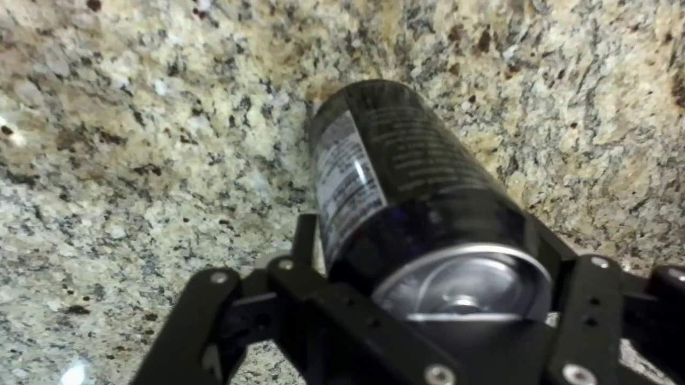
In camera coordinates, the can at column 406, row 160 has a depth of 12 cm.
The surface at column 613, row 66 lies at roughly 21 cm from the camera.
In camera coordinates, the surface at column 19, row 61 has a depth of 17 cm.
